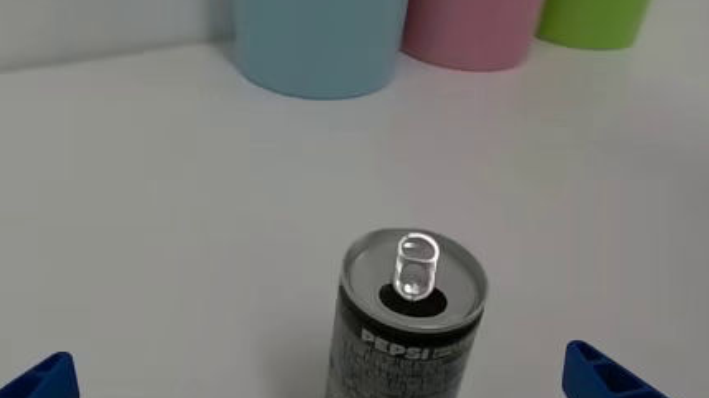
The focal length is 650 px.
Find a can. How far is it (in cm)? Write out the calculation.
Location: (405, 360)
Edges: (331, 349), (463, 375)
Size in the image = √((463 - 331)² + (375 - 349)²) = 135 px
Physical size ≈ 4.8 cm
Distance = focal length · physical size / size in the image = 650 · 4.8 / 135 = 23.1 cm
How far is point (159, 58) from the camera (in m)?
0.608
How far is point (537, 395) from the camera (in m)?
0.310
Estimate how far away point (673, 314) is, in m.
0.363
